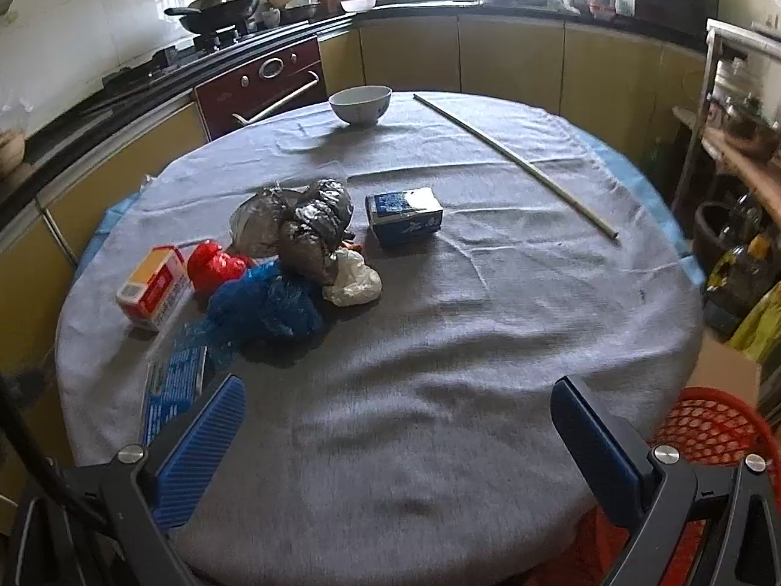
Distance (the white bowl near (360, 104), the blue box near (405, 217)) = 33.9 centimetres
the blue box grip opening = 7.1 centimetres
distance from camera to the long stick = 48.6 centimetres
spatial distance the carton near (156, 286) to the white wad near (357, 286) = 20.9 centimetres
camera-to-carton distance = 31.6 centimetres
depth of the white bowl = 58.5 centimetres
